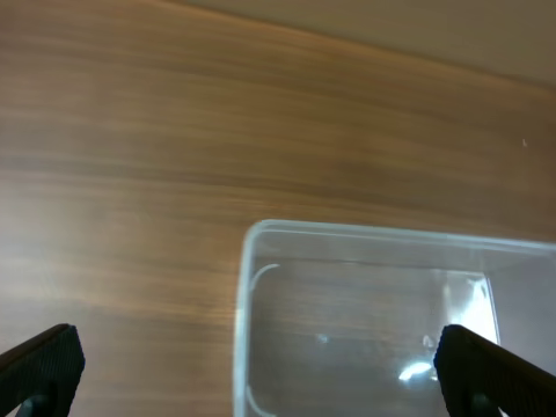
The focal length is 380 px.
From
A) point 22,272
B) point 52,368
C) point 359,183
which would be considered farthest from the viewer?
point 359,183

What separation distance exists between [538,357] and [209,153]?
1.406 ft

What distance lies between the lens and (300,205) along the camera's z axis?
0.423 m

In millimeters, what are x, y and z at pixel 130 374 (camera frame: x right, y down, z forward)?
(-134, 151, 334)

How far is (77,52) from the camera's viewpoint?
0.422 metres

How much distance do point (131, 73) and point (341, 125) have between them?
256 millimetres

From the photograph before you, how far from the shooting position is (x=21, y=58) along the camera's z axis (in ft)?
1.329

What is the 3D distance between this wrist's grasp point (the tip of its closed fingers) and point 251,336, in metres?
0.288

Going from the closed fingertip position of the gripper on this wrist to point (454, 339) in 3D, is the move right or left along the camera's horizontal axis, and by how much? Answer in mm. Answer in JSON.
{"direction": "right", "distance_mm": 47}

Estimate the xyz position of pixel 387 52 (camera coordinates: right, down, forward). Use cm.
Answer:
(15.0, -21.4, 52.3)

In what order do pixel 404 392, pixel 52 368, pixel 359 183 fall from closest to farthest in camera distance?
pixel 52 368 < pixel 404 392 < pixel 359 183

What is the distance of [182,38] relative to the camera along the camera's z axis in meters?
0.458

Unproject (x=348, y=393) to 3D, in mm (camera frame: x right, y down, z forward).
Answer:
(69, 183, 372)

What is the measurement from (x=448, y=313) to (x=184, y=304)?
0.944ft

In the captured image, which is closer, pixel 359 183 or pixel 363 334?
pixel 363 334

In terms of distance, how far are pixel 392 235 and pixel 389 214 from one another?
0.362 feet

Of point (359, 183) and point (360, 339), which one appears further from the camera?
point (359, 183)

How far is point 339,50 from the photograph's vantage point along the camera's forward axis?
19.91 inches

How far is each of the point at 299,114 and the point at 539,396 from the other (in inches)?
16.67

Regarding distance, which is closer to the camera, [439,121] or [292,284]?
[292,284]

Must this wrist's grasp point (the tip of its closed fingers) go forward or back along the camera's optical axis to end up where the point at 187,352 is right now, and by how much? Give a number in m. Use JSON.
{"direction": "forward", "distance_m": 0.255}

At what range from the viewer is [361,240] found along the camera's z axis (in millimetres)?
351

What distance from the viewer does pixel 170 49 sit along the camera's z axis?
17.71 inches

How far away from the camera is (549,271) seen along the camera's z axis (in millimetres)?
393

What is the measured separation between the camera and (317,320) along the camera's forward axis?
387 mm

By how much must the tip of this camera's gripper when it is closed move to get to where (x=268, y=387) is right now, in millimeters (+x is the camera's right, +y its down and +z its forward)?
(-5, 137, 262)

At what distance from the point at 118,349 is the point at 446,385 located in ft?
1.051
